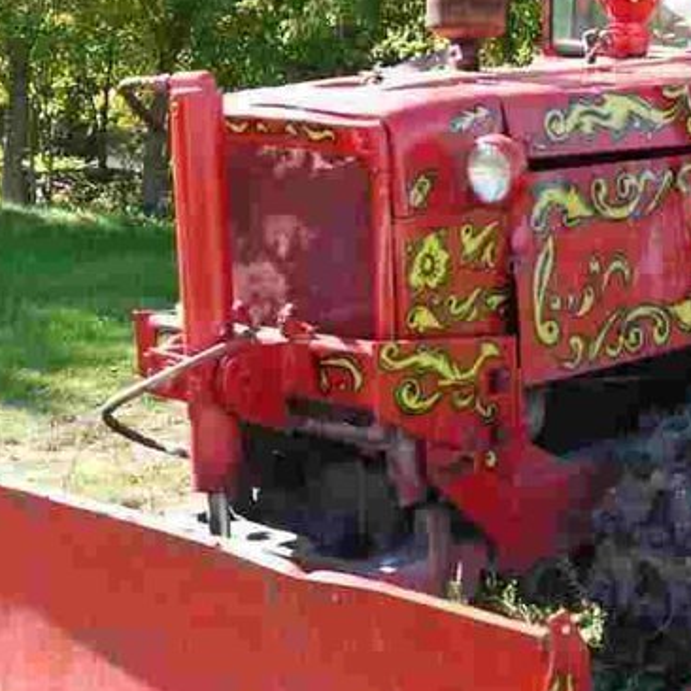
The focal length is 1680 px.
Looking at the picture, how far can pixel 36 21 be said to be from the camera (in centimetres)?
1762

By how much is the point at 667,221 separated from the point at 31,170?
1721 cm

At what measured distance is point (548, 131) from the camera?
4.42m

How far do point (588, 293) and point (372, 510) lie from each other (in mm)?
911

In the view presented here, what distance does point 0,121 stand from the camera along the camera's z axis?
27086 mm

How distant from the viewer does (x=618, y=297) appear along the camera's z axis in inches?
179

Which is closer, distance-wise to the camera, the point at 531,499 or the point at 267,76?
the point at 531,499

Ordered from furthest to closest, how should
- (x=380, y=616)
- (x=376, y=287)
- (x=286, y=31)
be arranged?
(x=286, y=31), (x=376, y=287), (x=380, y=616)

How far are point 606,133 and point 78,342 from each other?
6358 mm

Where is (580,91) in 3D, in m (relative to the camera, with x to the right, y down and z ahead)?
(0.64, -0.69, 4.54)

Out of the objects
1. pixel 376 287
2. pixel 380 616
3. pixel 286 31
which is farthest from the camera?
pixel 286 31

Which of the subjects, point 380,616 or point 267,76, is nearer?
point 380,616

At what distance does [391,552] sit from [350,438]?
44 centimetres

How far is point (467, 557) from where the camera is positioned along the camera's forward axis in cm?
459

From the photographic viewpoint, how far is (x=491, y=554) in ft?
15.2

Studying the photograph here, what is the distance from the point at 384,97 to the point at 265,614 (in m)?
1.42

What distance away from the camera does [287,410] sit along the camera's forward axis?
4532mm

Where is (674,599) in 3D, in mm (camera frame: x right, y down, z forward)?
(856, 661, 4336)

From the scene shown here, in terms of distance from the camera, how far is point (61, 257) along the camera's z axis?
14.1m

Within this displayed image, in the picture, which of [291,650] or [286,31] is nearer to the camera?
[291,650]

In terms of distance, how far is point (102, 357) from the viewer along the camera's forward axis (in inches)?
392

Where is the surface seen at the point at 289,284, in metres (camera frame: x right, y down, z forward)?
(-0.15, -0.16, 4.52)

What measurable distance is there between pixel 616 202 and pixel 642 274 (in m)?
0.23
